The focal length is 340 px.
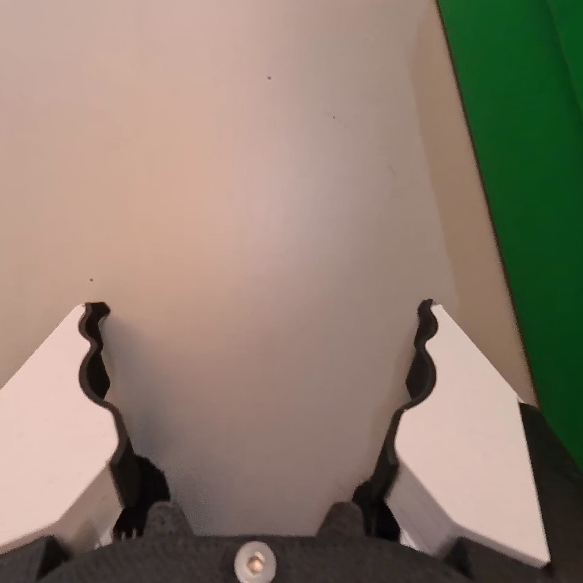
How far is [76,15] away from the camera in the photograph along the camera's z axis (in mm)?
180

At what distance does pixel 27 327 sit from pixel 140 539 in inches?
4.79

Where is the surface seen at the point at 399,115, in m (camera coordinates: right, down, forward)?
(0.048, -0.079, 0.174)

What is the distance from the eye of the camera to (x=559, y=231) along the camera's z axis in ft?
0.41

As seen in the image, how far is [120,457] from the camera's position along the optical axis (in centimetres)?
6.2

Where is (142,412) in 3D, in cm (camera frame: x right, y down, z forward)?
(-5.9, 4.8, 12.4)

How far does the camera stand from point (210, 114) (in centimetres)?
16.8

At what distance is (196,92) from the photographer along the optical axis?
6.73 inches

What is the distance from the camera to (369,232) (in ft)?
0.51

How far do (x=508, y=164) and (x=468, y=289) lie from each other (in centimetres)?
5.0

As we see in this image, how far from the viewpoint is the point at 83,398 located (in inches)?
2.94

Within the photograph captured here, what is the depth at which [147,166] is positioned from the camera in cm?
15.7

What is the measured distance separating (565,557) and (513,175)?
0.431 ft

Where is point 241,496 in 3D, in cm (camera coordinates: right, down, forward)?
(-1.9, 7.7, 11.8)

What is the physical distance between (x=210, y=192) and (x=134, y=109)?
0.189 feet

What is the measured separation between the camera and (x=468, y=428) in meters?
0.08

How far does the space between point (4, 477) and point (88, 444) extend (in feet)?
0.05

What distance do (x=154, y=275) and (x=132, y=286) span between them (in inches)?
0.42
